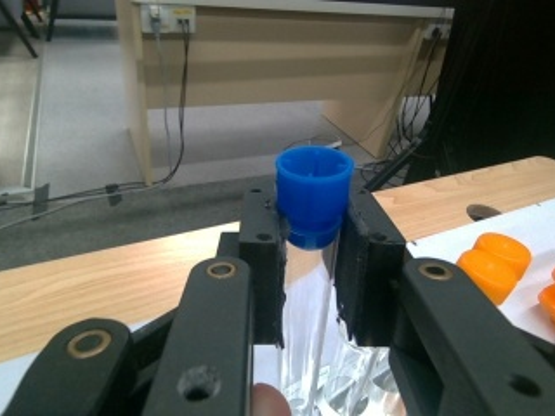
In this image, the depth of the blue screw cap at 314,196 is roughly 0.09 meters.
From the lens, pixel 514,144 is about 1.30 meters away.
Of pixel 68,87 and pixel 488,49, the one nearer the lens is pixel 488,49.
Pixel 330,120 lies at roughly 2.32 meters from the camera.
The distance between the lens and pixel 545,323 is 0.30 meters.
